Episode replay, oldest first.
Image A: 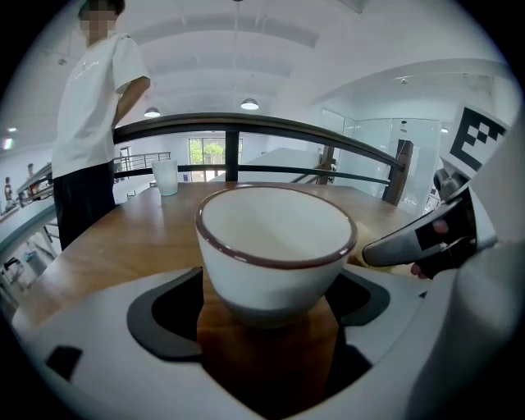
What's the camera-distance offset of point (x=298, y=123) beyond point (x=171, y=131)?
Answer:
10.1 centimeters
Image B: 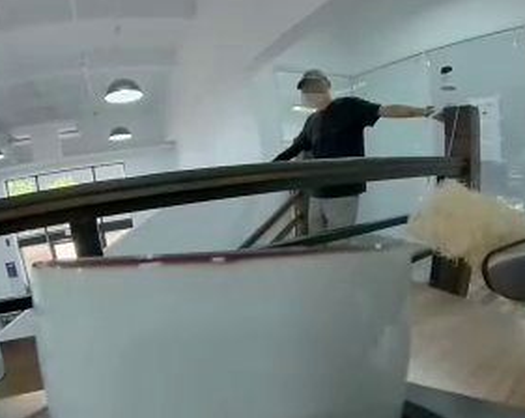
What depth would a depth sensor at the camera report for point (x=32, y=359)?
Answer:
33.8 centimeters
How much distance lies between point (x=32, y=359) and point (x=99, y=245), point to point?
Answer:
28.0 centimeters
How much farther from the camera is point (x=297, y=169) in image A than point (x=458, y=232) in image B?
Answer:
47.6 centimeters
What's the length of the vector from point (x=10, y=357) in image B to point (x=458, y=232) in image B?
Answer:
63.1 centimeters
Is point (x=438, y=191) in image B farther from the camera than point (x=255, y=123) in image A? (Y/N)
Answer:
N
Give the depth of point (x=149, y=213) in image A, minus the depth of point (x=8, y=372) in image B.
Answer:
-7.6 centimeters
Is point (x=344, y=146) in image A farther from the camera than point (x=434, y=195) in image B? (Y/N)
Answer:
Y
